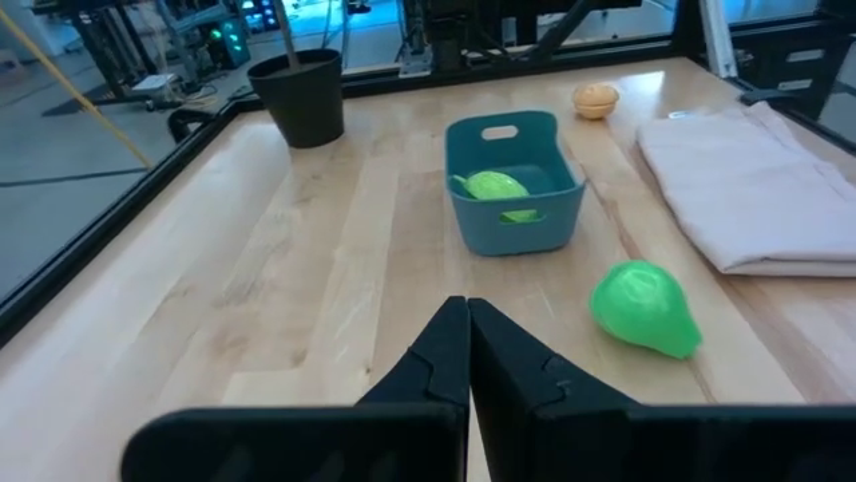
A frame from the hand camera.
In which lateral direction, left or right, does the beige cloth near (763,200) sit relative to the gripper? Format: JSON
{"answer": "right"}
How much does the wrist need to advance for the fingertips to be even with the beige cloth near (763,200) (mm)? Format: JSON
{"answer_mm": 232}
